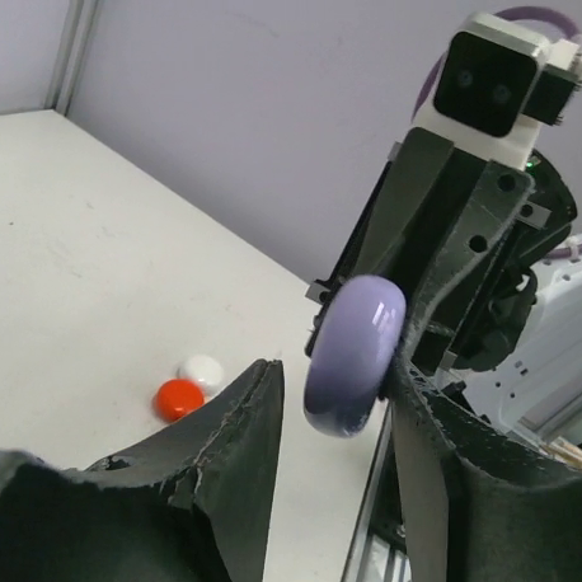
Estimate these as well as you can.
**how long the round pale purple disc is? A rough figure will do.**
Around 5 cm long.

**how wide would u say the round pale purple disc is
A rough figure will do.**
Approximately 2 cm.

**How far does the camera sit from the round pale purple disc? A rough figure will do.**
It's about 13 cm away.

